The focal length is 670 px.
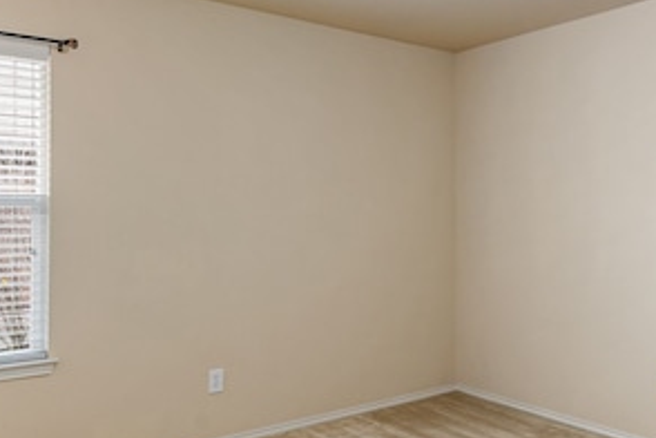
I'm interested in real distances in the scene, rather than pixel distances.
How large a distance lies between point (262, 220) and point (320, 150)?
0.57 m

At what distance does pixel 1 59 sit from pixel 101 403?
65.8 inches

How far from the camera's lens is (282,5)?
3.80 metres

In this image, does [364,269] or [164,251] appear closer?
[164,251]

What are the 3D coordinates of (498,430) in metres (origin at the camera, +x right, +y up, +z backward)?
(1.02, -1.25, -3.83)

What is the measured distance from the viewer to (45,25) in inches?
132

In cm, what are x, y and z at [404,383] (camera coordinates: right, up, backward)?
(54, -112, -452)

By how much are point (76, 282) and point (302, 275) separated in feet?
4.07

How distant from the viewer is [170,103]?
3659 mm

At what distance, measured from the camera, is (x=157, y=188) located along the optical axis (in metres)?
3.63

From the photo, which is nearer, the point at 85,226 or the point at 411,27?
the point at 85,226

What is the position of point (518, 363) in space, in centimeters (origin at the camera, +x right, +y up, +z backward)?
(126, -95, -424)

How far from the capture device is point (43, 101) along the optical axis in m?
3.37

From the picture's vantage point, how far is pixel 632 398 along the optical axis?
3.51 meters

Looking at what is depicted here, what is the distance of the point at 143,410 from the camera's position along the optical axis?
3599 mm

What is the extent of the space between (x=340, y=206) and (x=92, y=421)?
1.79m

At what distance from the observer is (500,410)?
4.23 m

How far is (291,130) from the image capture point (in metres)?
4.05

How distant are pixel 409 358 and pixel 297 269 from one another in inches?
42.6

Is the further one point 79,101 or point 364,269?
point 364,269

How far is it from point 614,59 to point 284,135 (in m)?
1.96
